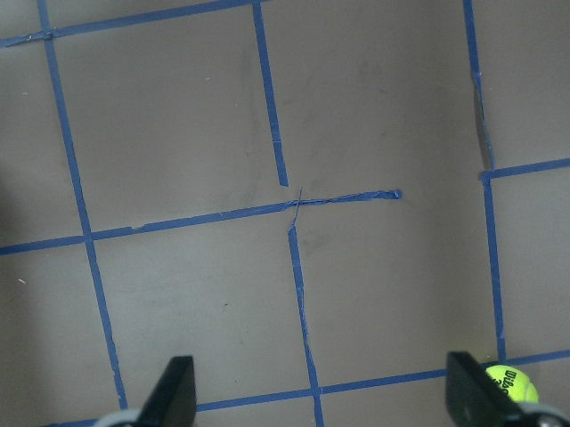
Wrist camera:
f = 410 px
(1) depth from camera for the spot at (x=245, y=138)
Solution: 48.8 cm
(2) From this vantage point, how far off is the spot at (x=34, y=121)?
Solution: 48.5 cm
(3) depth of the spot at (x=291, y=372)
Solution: 52.8 cm
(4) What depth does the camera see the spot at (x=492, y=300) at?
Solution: 51.5 cm
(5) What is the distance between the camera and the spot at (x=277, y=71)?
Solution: 47.8 cm
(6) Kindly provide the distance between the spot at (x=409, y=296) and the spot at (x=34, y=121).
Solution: 49.8 cm
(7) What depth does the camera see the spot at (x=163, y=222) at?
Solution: 50.1 cm
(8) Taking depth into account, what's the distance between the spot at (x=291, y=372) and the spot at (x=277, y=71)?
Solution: 37.1 cm
